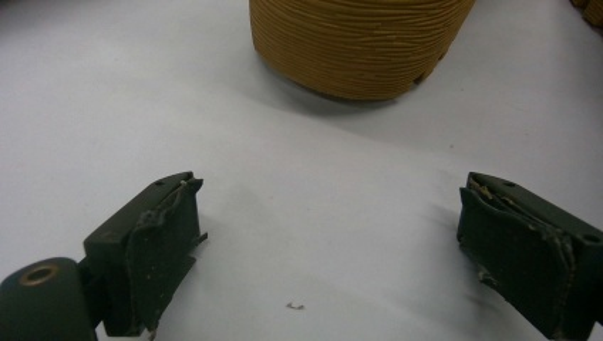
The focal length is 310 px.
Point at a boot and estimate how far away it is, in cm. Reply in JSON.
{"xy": [360, 43], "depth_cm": 10.4}
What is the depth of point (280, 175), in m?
0.113
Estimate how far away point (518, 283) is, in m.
0.068
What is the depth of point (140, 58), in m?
0.147
